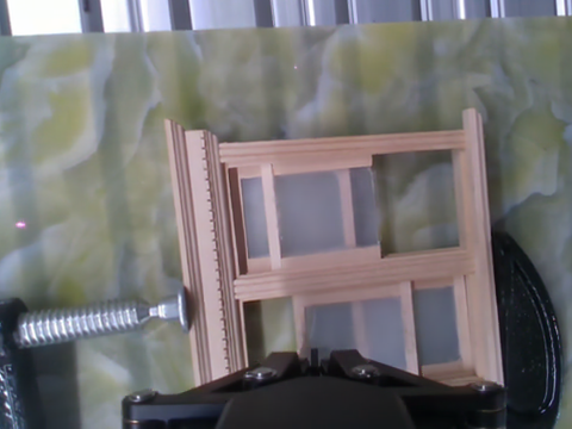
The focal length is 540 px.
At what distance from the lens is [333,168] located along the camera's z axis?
0.851 ft

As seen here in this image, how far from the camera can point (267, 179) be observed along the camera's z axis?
0.843ft

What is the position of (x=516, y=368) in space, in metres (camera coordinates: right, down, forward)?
(0.118, 0.079, 0.271)

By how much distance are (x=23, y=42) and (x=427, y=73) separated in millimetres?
193

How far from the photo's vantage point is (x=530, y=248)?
28.8 centimetres

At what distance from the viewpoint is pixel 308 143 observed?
25.3cm

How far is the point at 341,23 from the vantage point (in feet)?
0.880

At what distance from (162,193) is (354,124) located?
0.101 meters

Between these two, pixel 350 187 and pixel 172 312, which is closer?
pixel 172 312

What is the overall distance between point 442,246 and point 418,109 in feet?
0.241

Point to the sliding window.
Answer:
[344, 257]

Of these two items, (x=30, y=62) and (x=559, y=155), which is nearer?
(x=30, y=62)

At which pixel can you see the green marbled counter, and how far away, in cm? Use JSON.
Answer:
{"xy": [58, 155], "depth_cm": 25.8}

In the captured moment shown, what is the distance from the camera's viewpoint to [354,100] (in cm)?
27.1

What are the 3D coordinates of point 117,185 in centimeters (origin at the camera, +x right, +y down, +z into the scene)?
(-7.9, -1.4, 26.1)

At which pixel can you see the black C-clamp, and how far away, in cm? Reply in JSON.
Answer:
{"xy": [530, 322], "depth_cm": 26.8}

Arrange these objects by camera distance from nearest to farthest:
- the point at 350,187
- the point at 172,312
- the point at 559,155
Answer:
the point at 172,312 → the point at 350,187 → the point at 559,155

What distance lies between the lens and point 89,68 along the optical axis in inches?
10.09

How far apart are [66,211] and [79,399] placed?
90 millimetres

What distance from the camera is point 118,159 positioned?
0.261 metres
